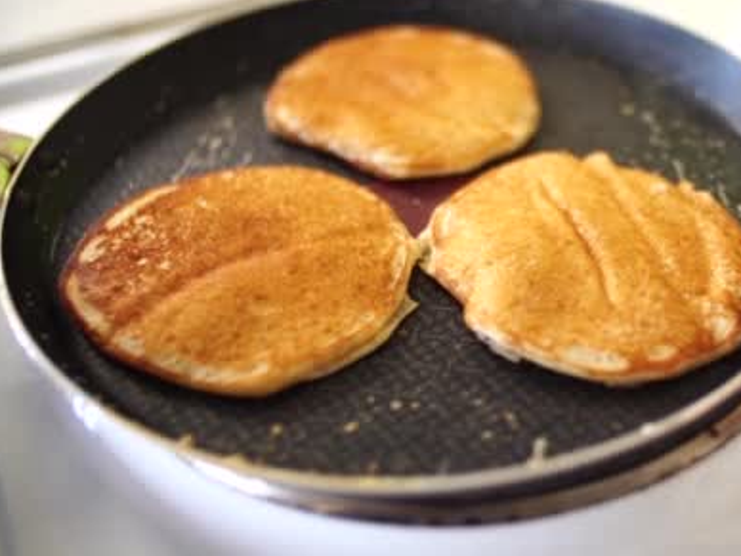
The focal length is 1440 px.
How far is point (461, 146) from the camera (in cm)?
49.4
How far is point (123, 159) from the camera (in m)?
0.494
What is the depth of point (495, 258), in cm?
44.6
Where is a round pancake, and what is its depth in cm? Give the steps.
Position in the image: (241, 278)
Endpoints: (65, 293), (413, 262)
Apparent size = √((413 - 65)² + (293 - 262)²) = 349 px
True size ≈ 10.7 cm
Depth = focal length × true size / apparent size = 1440 × 10.7 / 349 = 44.1 cm
